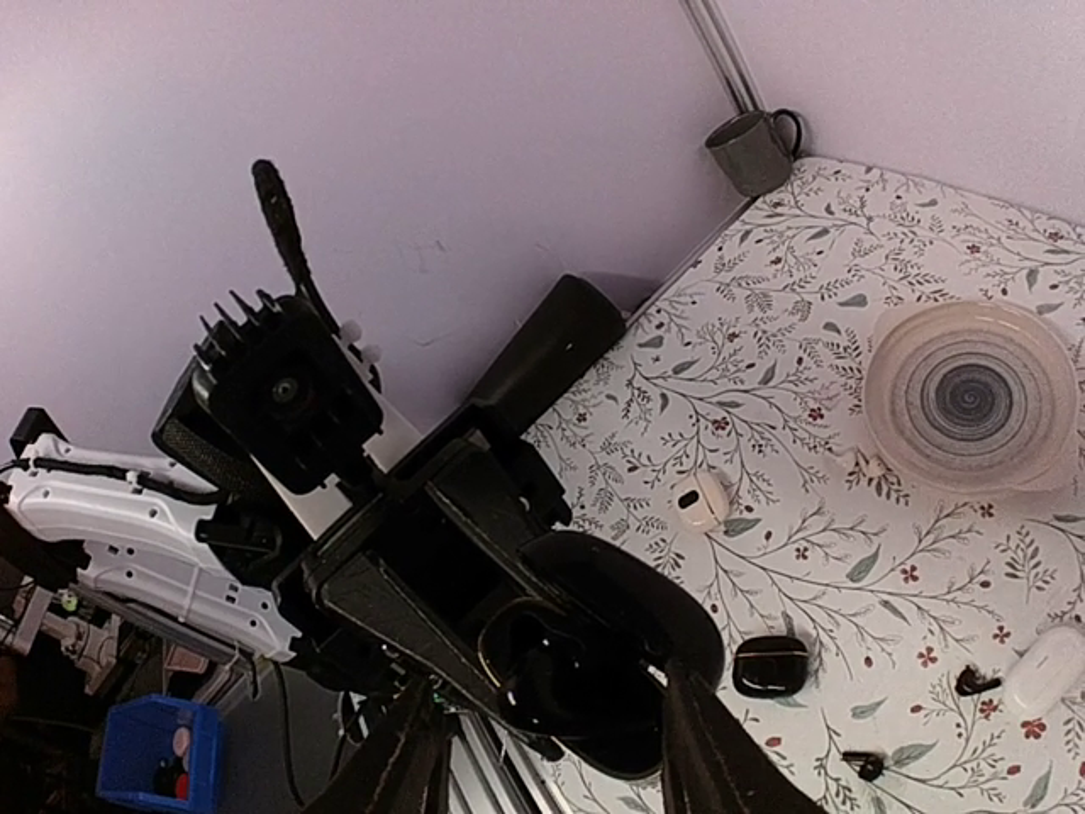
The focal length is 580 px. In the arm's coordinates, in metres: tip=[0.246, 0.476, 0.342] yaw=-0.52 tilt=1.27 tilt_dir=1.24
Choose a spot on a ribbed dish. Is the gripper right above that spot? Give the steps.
Ribbed dish: at (970, 394)
Where the gripper would land: (585, 711)
Offset right in the image ≈ 0.198 m
Offset up in the image ≈ 0.234 m
Image right, in the arm's axes = (cos(yaw), sin(yaw)) = (cos(-0.52), sin(-0.52)) = (0.868, -0.497)
Image up, in the arm's axes = (-sin(yaw), cos(yaw)) = (0.497, 0.868)
Move = offset right × image right + offset up × image up = 0.198 × (0.868, -0.497) + 0.234 × (0.497, 0.868) = (0.288, 0.105) m
Goal = tip + move = (0.246, 0.476) + (0.288, 0.105) = (0.534, 0.581) m
Length of the move = √(0.288² + 0.105²) = 0.307 m
Lined up (within 0.02 m)? 0.307 ≥ 0.02, so no
